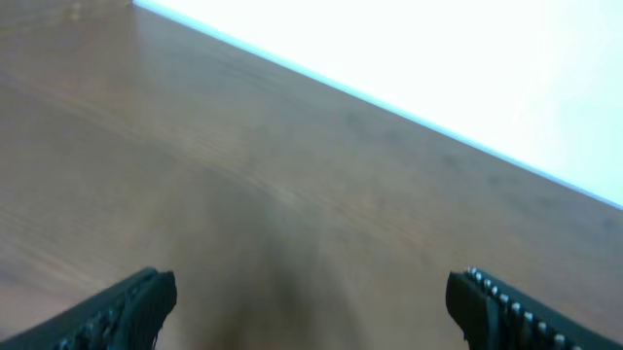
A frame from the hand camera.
<question>How far off is the bare table at pixel (244, 165) from whoever took this picture?</question>
<answer>It's roughly 16.5 in from the lens.</answer>
<question>Out of pixel (196, 304) and pixel (23, 163), which one is the farther away?</question>
<answer>Pixel (23, 163) sits farther back.</answer>
<question>How much larger is the depth of pixel (578, 96) than that of pixel (84, 211)?</question>
<answer>Pixel (578, 96) sits 9.2 in further back.</answer>
